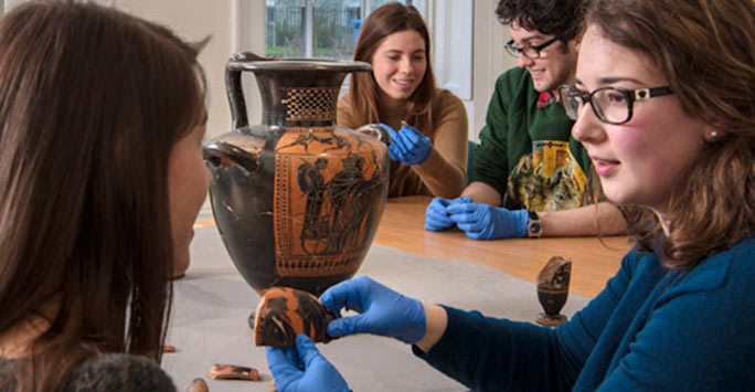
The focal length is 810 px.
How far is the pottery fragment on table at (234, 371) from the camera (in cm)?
119.2
